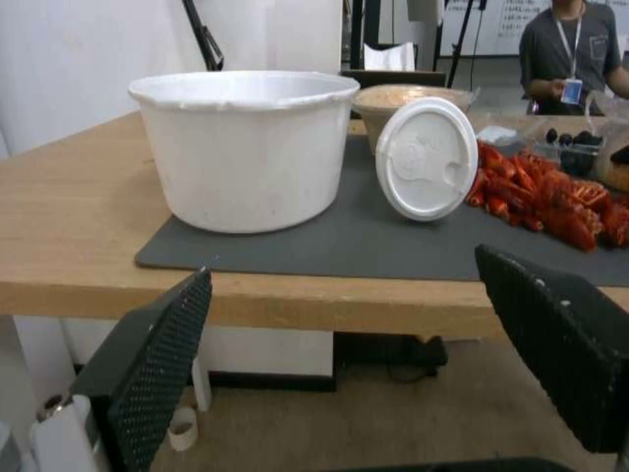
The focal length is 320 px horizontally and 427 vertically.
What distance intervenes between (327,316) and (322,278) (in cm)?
2.6

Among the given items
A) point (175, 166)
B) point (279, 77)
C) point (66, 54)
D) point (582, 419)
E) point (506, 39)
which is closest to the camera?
point (582, 419)

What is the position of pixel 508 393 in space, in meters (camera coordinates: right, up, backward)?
(0.709, -0.420, -1.149)

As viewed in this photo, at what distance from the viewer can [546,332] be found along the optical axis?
0.274 ft

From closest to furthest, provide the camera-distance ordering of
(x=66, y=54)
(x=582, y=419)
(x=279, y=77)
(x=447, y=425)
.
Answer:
1. (x=582, y=419)
2. (x=279, y=77)
3. (x=66, y=54)
4. (x=447, y=425)

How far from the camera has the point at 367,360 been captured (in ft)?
3.979

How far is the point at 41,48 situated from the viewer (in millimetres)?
824

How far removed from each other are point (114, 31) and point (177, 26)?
0.545 feet

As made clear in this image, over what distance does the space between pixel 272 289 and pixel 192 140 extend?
0.377ft

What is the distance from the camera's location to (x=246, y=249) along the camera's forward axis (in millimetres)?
285

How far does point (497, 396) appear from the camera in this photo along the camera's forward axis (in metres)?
1.139

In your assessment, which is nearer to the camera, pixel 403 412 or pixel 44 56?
pixel 44 56

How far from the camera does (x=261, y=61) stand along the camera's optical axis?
2.607 feet

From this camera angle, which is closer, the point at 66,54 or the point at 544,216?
the point at 544,216

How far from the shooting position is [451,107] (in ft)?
0.952

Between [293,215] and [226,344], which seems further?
[226,344]

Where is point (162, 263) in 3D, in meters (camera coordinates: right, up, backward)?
(-0.125, -0.015, -0.264)

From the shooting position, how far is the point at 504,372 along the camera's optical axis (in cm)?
122.3

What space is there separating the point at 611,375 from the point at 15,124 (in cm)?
123.8

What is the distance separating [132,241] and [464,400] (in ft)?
3.837

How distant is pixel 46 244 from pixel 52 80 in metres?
0.780

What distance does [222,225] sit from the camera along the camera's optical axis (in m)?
0.295

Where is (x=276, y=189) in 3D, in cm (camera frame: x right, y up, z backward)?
(-3.3, 3.3, -28.4)
